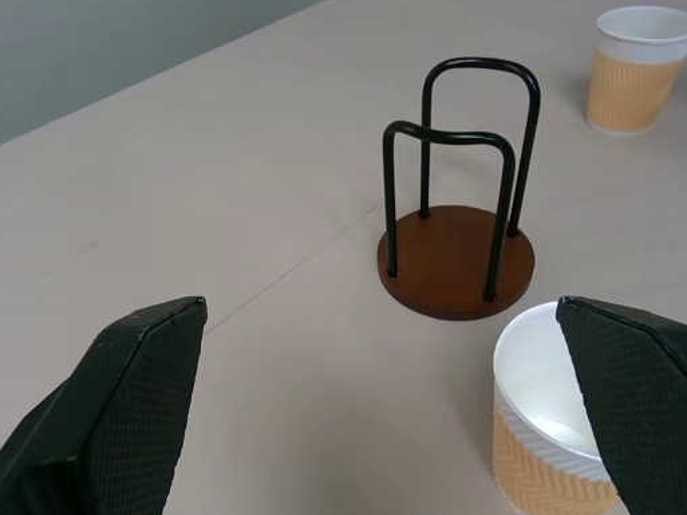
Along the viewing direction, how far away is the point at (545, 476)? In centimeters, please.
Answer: around 20.5 centimeters
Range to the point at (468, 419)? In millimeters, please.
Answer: around 278 millimeters
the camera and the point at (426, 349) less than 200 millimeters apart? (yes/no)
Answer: no
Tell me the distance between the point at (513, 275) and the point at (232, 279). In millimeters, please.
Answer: around 194 millimeters
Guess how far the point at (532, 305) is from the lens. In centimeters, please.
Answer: around 33.2 centimeters
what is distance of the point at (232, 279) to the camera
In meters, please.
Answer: around 0.382 meters
